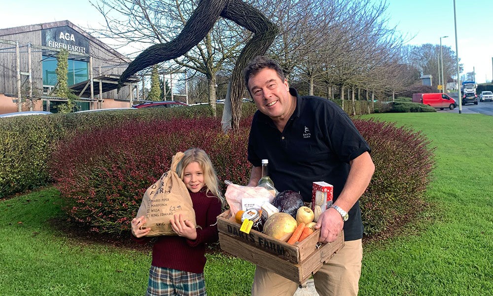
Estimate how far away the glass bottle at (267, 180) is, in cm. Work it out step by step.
Endpoints: (262, 159), (274, 197)
Actual size ≈ 24.5 cm
Size in the image = √((274 − 262)² + (197 − 159)²) = 40 px
Focal length ≈ 350 px
Distance from the camera = focal length × actual size / size in the image = 350 × 24.5 / 40 = 214.4 cm
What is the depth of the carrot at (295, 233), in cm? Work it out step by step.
Endpoints: (304, 223), (290, 244)
Actual size ≈ 11.3 cm
Size in the image = √((304 − 290)² + (244 − 223)²) = 25 px
Distance from the camera = focal length × actual size / size in the image = 350 × 11.3 / 25 = 158.2 cm
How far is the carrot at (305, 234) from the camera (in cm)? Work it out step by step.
Endpoints: (309, 227), (299, 242)
Actual size ≈ 8.2 cm
Size in the image = √((309 − 299)² + (242 − 227)²) = 18 px
Distance from the camera = focal length × actual size / size in the image = 350 × 8.2 / 18 = 159.4 cm
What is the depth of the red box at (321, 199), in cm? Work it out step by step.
Endpoints: (319, 181), (316, 221)
Actual size ≈ 20.2 cm
Size in the image = √((319 − 316)² + (221 − 181)²) = 40 px
Distance from the camera = focal length × actual size / size in the image = 350 × 20.2 / 40 = 176.8 cm
